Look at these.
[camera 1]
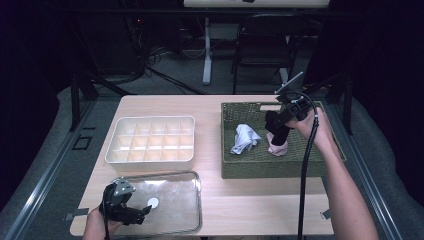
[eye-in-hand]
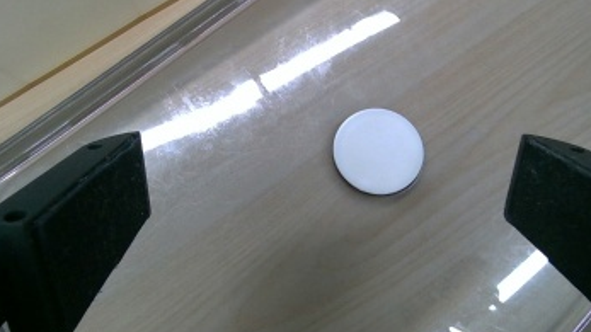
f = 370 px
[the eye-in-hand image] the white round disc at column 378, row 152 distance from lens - 5.8 inches
